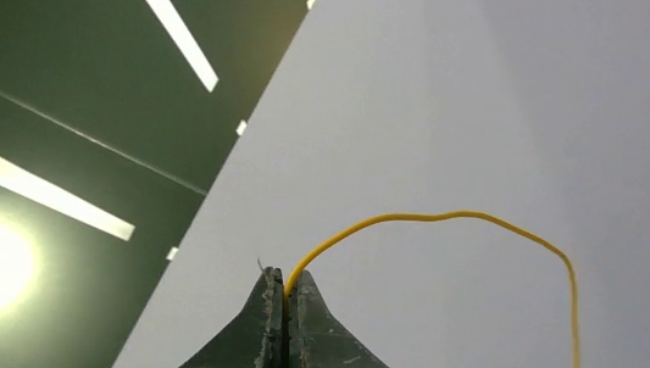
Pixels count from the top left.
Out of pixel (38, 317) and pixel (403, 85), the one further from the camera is pixel (38, 317).
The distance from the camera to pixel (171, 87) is 108.4 cm.
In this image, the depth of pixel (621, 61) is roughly 75.1 cm.
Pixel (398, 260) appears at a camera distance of 71.4 cm.
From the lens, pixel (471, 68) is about 77.2 cm away.
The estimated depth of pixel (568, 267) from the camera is 68.5 cm.
